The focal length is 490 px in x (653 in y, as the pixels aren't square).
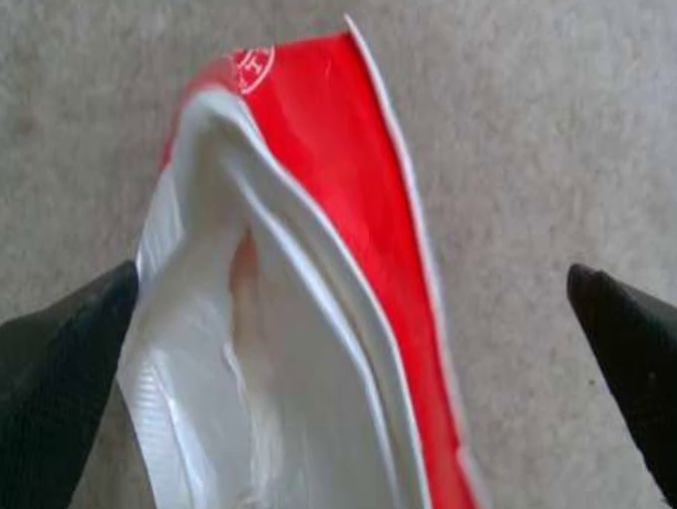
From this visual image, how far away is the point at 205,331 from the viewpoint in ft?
0.45

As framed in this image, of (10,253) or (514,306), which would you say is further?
(514,306)

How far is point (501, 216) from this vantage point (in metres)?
0.20

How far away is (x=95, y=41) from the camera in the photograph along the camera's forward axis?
15.4 cm

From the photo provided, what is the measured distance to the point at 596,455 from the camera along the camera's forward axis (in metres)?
0.20

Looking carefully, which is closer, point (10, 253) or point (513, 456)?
point (10, 253)

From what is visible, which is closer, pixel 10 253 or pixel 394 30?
pixel 10 253

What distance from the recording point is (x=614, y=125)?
235mm

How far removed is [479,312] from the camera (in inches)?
7.61

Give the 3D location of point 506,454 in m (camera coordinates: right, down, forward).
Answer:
(0.064, 0.057, 0.188)

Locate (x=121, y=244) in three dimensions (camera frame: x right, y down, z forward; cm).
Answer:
(-6.7, -0.2, 14.7)

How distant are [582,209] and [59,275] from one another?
0.21 metres

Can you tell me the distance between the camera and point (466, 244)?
0.20 meters

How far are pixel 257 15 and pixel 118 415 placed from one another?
0.11 m

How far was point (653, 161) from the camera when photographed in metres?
0.24

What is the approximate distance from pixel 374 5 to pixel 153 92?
9.0 cm

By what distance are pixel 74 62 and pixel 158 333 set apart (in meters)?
0.07

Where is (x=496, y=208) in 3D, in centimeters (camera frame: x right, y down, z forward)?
(6.4, -1.4, 20.4)

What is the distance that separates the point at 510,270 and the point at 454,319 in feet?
0.10

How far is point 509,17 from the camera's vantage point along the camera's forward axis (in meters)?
0.22
